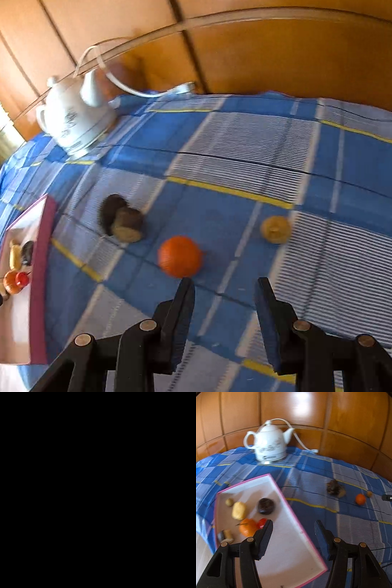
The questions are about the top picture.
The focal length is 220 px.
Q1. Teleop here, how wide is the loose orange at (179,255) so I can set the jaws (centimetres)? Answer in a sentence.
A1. The width of the loose orange at (179,255) is 4.1 centimeters.

